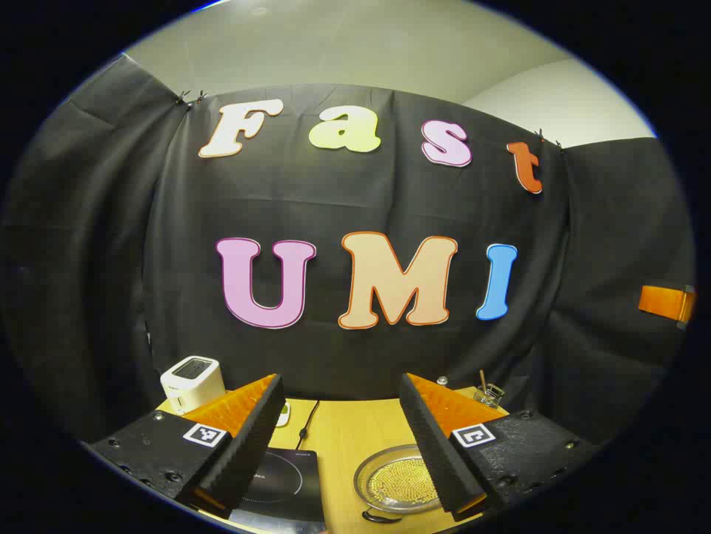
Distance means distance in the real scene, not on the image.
Quick check: how far is the point at (192,394) from the point at (243,292)? Round it.
Answer: 15 inches
Point to the wooden table, then give the depth in inches.
Answer: (343,437), 20 inches
What's the depth to the white toaster? Round it.
Answer: 18 inches
